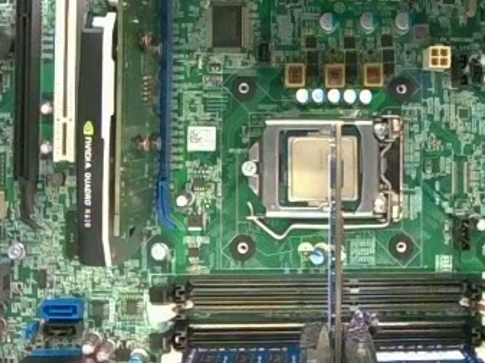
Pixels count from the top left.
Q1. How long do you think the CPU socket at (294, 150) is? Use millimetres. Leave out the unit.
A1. 68

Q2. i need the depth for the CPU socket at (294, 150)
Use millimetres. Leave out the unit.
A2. 265

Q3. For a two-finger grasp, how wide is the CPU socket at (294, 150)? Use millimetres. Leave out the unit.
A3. 45

